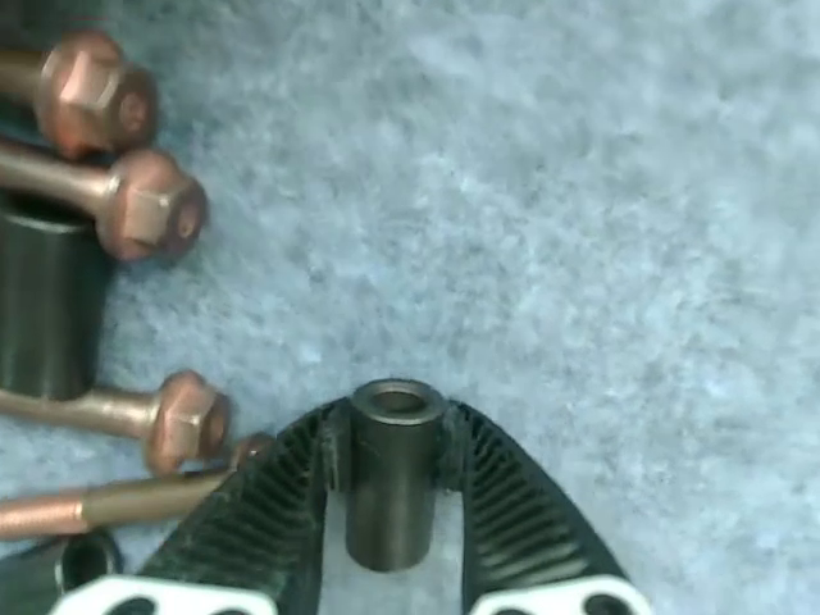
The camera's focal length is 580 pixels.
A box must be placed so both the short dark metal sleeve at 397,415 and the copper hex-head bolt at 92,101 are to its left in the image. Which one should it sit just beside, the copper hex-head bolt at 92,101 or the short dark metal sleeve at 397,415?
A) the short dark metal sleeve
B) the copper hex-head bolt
A
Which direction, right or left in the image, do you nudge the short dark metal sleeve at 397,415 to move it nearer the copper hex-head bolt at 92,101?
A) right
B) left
B
